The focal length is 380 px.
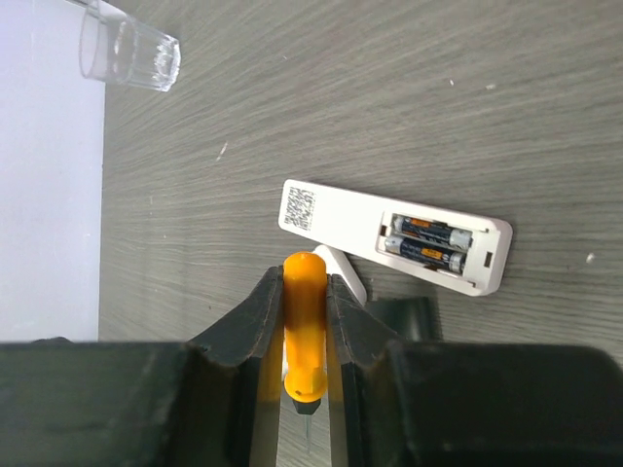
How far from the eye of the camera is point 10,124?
24.89 inches

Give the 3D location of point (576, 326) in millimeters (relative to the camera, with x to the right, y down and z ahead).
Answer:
(110, 39, 157)

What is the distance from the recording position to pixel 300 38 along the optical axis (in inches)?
11.34

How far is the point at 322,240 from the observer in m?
0.238

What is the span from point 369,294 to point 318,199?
6.7 cm

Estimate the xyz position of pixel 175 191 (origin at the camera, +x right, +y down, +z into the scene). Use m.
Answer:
(-0.161, -0.049, 0.445)

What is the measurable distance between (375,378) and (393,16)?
239 millimetres

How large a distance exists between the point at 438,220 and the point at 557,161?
0.055m

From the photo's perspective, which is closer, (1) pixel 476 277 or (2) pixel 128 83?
(1) pixel 476 277

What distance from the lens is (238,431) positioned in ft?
0.200

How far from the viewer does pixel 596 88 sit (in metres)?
0.153

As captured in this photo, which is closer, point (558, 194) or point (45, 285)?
point (558, 194)

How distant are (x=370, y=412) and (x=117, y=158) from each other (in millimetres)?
669

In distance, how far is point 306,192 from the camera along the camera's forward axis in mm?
249

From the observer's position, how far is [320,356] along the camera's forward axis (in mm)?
149

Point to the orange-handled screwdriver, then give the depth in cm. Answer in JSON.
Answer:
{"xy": [303, 331], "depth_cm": 13.8}

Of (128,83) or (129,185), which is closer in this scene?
(128,83)

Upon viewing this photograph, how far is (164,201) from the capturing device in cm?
47.1
